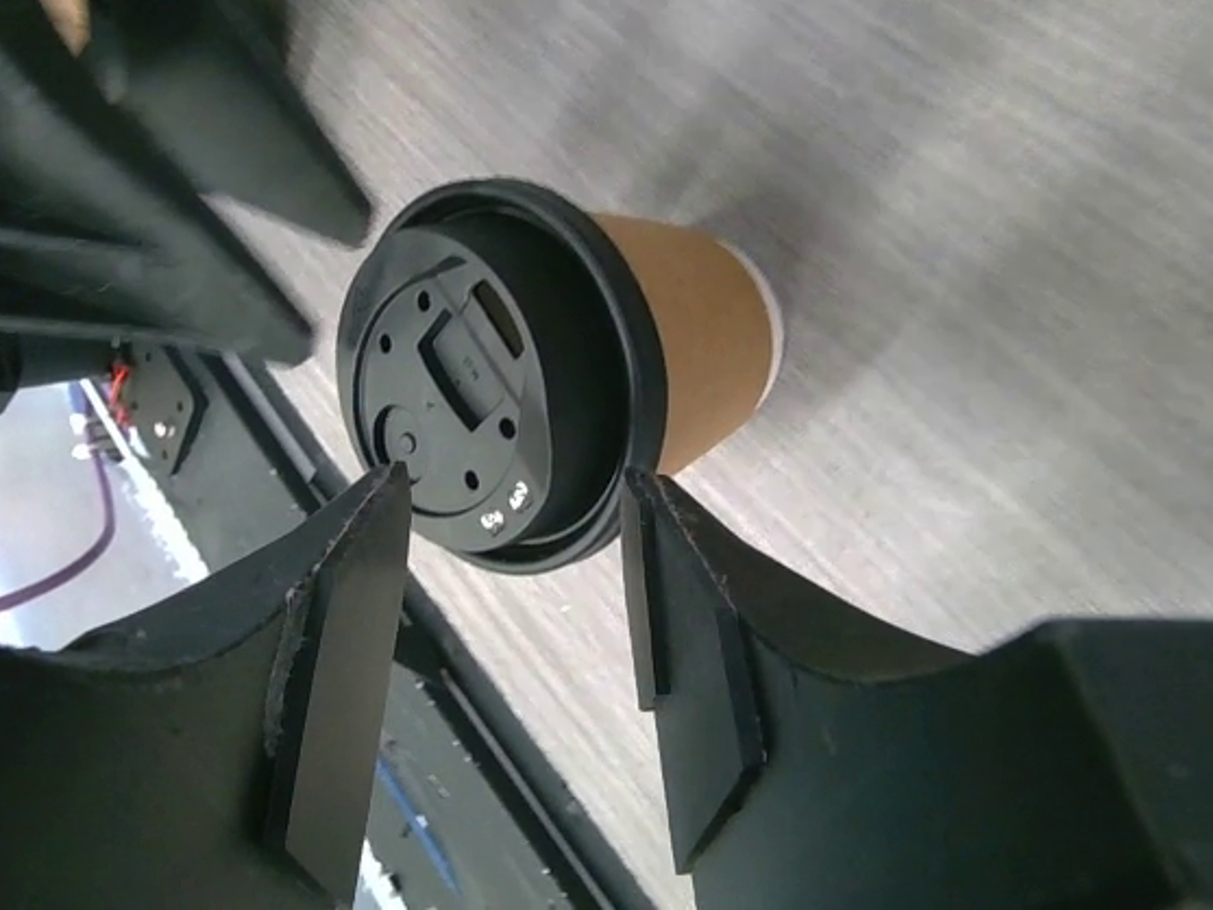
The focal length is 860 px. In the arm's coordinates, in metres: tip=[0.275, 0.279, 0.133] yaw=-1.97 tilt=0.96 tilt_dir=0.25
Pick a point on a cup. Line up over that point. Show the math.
Cup: pixel (536, 345)
Spot straight below the gripper: (590, 466)
Gap right in the image ≈ -0.006 m
Gap up in the image ≈ 0.024 m
Image right, in the arm's axes = (cos(yaw), sin(yaw)) = (cos(-1.97), sin(-1.97)) = (-0.389, -0.921)
Image up, in the arm's axes = (-sin(yaw), cos(yaw)) = (0.921, -0.389)
Move = gap right × image right + gap up × image up = -0.006 × (-0.389, -0.921) + 0.024 × (0.921, -0.389) = (0.024, -0.004) m
Target = tip + move = (0.275, 0.279) + (0.024, -0.004) = (0.299, 0.275) m
Length of the move = √(0.024² + (-0.004)²) = 0.024 m
Lined up already (within 0.02 m)? 0.024 ≥ 0.02, so no
